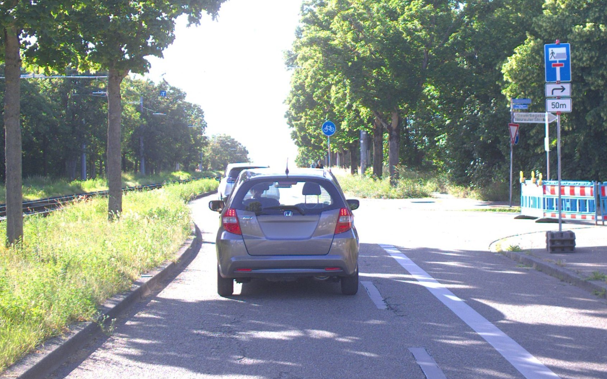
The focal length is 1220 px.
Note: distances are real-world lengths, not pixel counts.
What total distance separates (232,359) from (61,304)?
181 centimetres

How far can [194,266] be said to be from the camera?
1898 centimetres

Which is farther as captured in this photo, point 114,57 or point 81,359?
point 114,57

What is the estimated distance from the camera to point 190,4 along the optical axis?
26313 millimetres

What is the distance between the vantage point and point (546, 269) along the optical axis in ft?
60.8

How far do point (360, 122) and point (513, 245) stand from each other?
38.6m

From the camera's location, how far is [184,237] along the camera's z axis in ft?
70.8

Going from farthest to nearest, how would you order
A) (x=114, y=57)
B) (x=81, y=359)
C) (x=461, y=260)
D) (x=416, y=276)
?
(x=114, y=57) → (x=461, y=260) → (x=416, y=276) → (x=81, y=359)

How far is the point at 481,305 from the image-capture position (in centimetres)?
1385

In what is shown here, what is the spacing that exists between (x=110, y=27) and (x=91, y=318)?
50.2 feet

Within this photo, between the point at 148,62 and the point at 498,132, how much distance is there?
2116 centimetres

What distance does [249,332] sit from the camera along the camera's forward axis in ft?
37.5

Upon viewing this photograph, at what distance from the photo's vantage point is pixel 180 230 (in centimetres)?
2211

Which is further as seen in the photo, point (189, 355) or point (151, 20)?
point (151, 20)

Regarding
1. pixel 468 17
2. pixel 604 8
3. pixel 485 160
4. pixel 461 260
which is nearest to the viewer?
pixel 461 260

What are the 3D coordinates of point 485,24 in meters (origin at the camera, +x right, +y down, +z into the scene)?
(8.75, -7.89, 58.85)

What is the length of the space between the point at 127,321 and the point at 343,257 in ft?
8.56

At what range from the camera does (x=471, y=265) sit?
776 inches

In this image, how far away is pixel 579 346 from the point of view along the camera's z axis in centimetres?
1084

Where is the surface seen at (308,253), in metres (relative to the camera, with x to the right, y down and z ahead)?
(0.06, 0.69, 13.34)

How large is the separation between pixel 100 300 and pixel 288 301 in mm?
3268

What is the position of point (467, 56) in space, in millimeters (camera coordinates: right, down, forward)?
(8175, -6588, 60696)

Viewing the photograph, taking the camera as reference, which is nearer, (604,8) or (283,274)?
(283,274)
